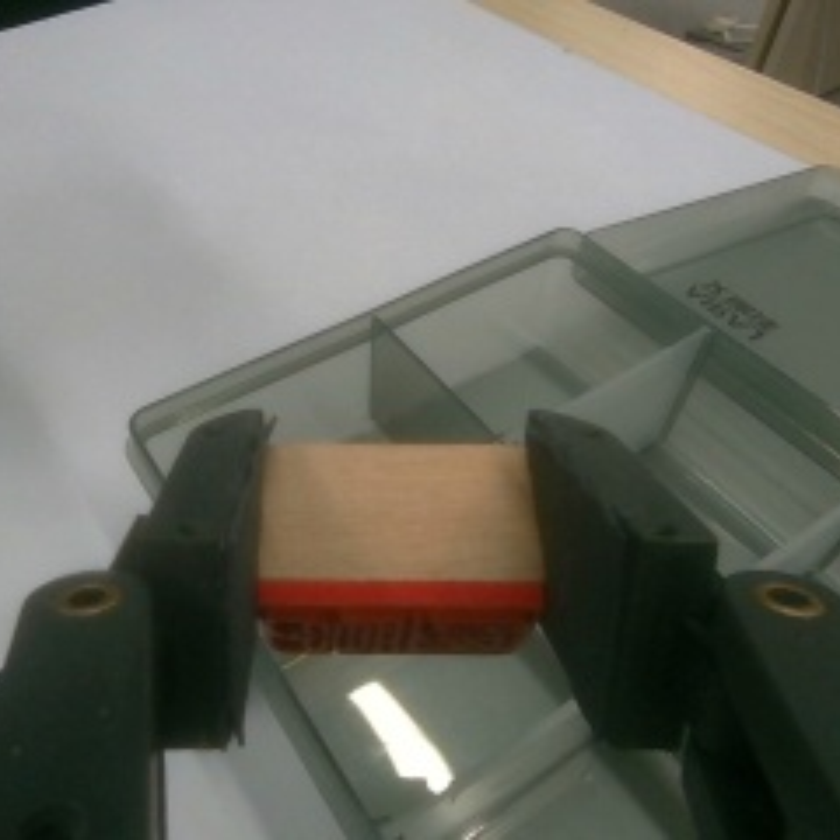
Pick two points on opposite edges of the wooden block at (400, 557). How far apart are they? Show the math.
Real span ≈ 2.3 cm
Edge pixels: (400, 446), (400, 652)
Apparent span = 652 - 446 = 206 px
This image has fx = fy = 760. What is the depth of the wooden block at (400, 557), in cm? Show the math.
Distance = focal length * real span / apparent span = 760 * 2.3 / 206 = 8.5 cm
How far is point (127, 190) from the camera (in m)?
0.299
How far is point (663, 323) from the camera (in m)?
0.192
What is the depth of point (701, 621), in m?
0.067
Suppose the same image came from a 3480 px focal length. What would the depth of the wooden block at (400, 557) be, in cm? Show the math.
Distance = focal length * real span / apparent span = 3480 * 2.3 / 206 = 38.9 cm
